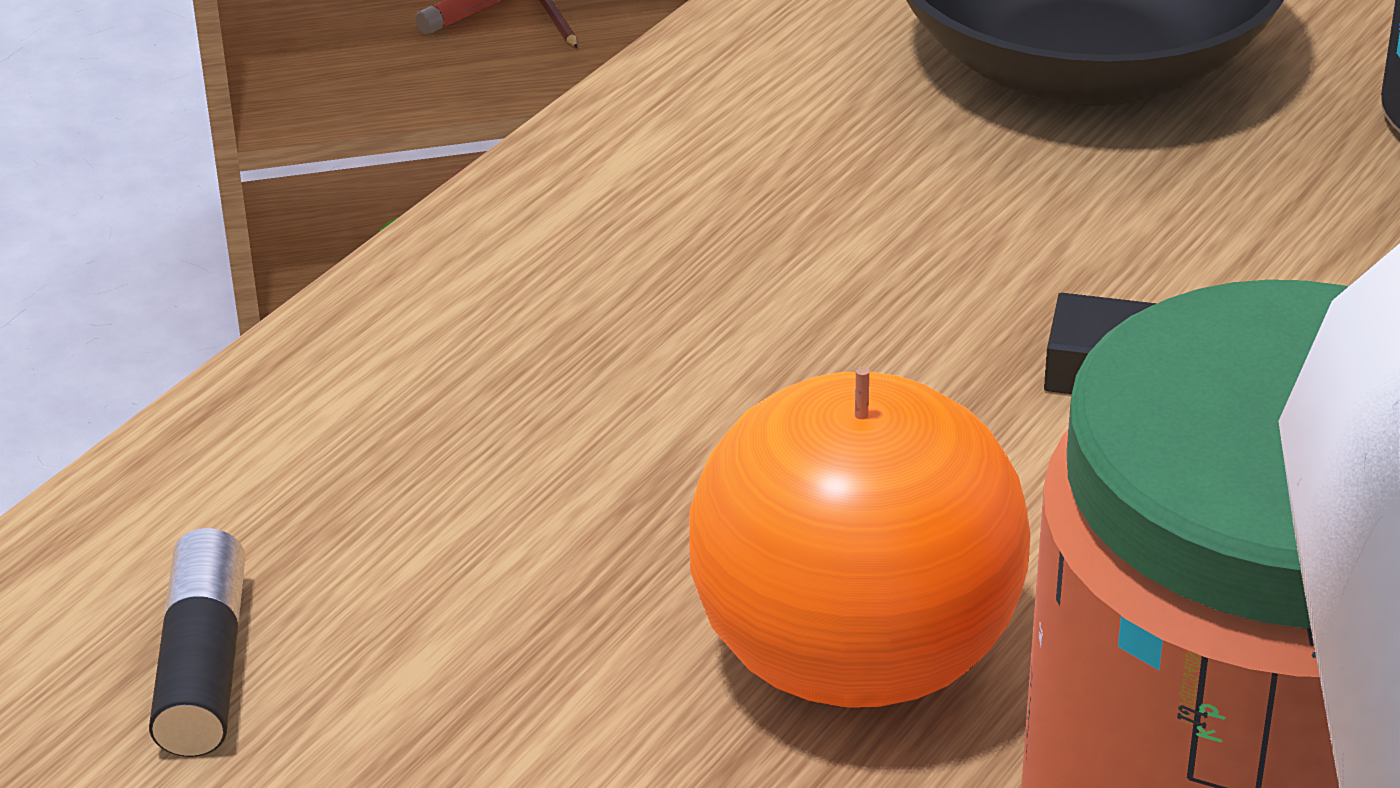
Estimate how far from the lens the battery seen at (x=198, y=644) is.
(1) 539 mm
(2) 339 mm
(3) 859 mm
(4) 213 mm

(1)

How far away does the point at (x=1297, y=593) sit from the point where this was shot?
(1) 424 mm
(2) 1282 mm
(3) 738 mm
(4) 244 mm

(1)

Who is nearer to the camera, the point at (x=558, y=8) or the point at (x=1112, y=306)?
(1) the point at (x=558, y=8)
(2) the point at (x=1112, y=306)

(2)

